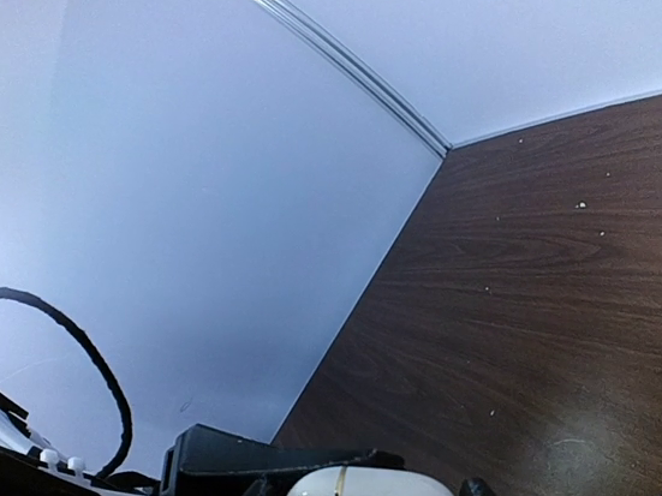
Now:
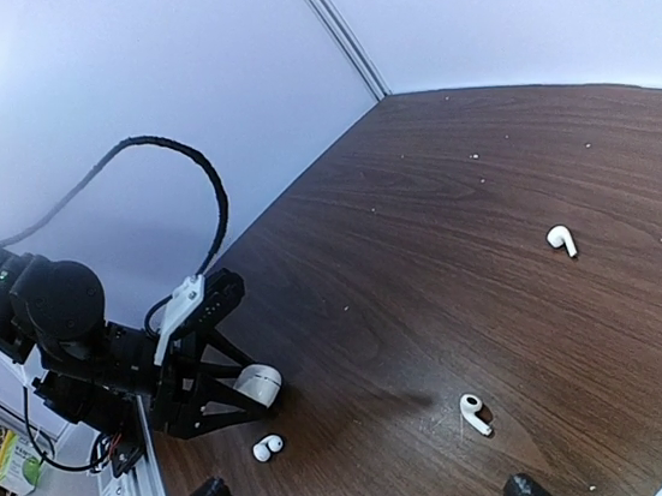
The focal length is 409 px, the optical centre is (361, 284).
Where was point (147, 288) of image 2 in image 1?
[247, 407]
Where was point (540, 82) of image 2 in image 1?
[613, 101]
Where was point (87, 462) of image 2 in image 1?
out of view
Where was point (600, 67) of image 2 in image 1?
out of view
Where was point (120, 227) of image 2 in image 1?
[205, 350]
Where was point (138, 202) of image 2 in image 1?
[219, 320]
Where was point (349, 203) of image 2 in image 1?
[454, 284]
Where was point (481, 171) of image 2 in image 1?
[596, 222]
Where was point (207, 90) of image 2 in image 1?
[264, 188]
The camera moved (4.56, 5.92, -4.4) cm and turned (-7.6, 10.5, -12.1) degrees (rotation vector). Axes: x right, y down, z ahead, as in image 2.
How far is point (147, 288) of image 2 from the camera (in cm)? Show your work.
Same point in image 1: (247, 407)
Lens distortion: too large to triangulate
Estimated depth ≈ 67.4 cm
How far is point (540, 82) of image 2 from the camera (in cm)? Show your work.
Same point in image 1: (613, 101)
Lens distortion: too large to triangulate
Estimated depth ≈ 50.8 cm
